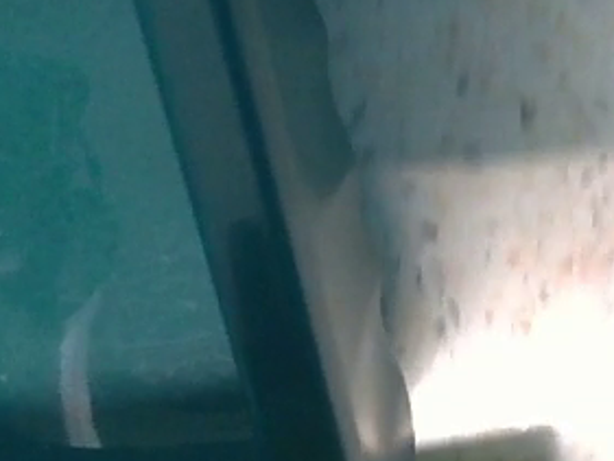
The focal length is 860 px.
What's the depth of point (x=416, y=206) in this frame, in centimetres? About 12.7 cm.
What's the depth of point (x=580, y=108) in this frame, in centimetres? About 11.6 cm.
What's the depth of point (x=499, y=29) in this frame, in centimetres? About 11.5 cm.
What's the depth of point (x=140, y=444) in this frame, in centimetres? About 14.6 cm.
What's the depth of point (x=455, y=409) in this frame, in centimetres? About 14.0 cm.
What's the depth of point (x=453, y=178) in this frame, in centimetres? About 12.4 cm.
